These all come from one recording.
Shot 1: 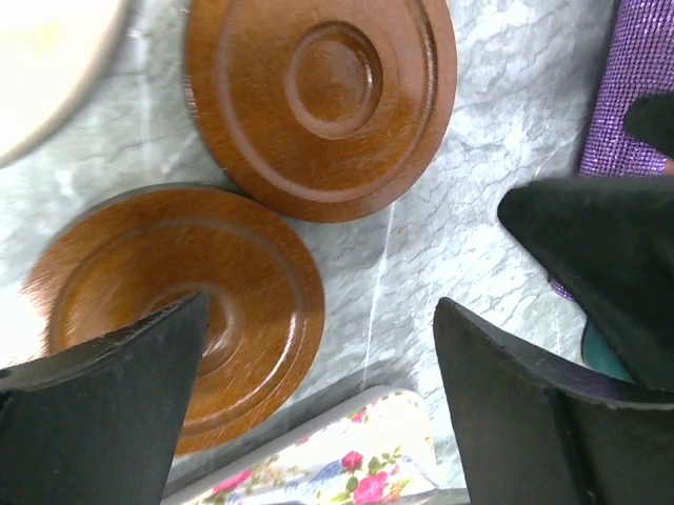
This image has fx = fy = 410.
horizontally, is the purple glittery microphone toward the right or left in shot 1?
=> Right.
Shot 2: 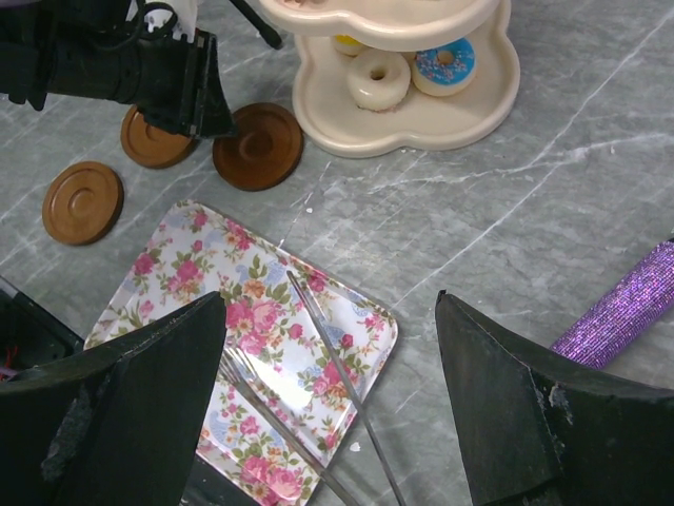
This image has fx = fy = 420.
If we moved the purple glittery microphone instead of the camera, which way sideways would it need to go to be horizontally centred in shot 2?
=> Left.
